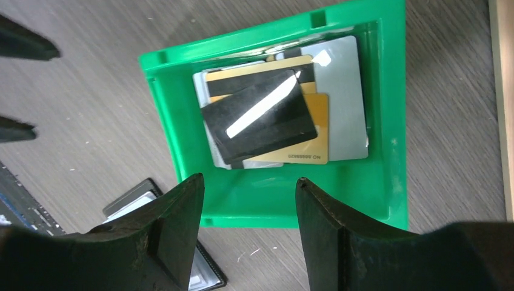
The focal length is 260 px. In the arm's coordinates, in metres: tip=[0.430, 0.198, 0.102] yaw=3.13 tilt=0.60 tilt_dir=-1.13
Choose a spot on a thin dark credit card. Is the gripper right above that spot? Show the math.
Thin dark credit card: pixel (259, 122)
Going straight down, the gripper lands at: (272, 145)
Gap right in the image ≈ -0.011 m
Gap up in the image ≈ 0.018 m
Image right, in the arm's axes = (cos(yaw), sin(yaw)) = (cos(3.13), sin(3.13)) = (-1.000, 0.012)
Image up, in the arm's axes = (-sin(yaw), cos(yaw)) = (-0.012, -1.000)
Move = gap right · image right + gap up · image up = -0.011 · (-1.000, 0.012) + 0.018 · (-0.012, -1.000) = (0.011, -0.018) m
Target = tip + move = (0.430, 0.198) + (0.011, -0.018) = (0.441, 0.180) m
Length of the move = √(0.011² + (-0.018)²) = 0.021 m
Lined up (within 0.02 m)? 0.021 ≥ 0.02, so no
